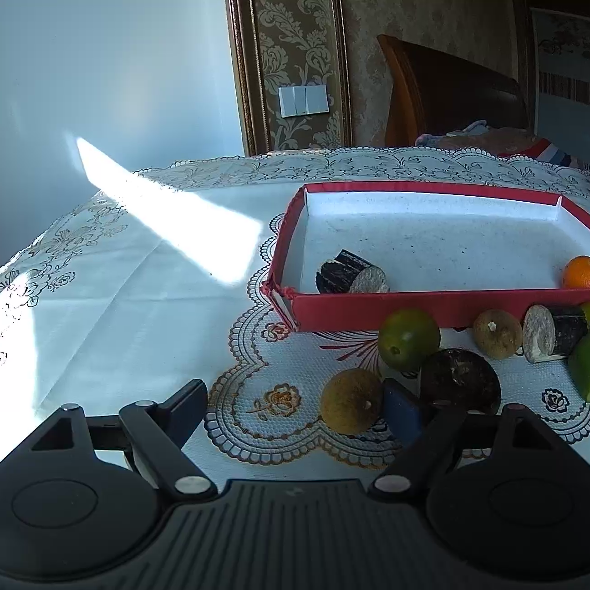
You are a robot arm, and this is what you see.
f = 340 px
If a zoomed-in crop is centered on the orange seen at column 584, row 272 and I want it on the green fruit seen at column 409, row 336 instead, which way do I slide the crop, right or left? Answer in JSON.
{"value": "left"}
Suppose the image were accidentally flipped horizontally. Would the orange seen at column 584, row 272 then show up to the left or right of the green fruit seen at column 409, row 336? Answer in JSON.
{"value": "left"}
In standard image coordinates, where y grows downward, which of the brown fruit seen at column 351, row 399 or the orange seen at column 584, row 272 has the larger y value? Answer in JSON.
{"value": "the brown fruit"}
